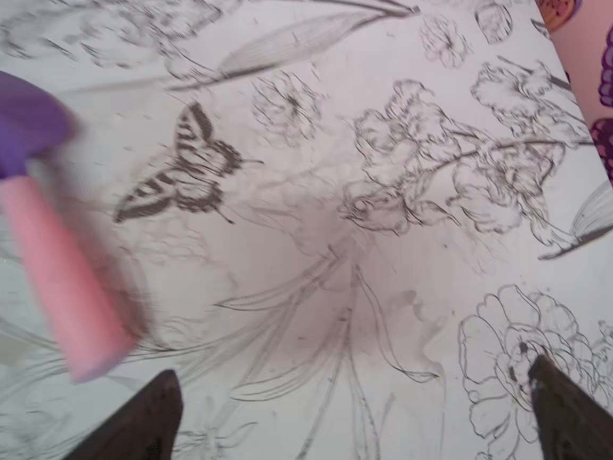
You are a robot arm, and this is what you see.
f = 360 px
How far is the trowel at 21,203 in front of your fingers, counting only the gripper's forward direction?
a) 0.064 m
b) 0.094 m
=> b)
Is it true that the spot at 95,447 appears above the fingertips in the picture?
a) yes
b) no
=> b)
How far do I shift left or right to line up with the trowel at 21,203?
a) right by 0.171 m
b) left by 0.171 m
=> b)
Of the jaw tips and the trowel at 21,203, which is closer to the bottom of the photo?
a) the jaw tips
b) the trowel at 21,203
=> a)
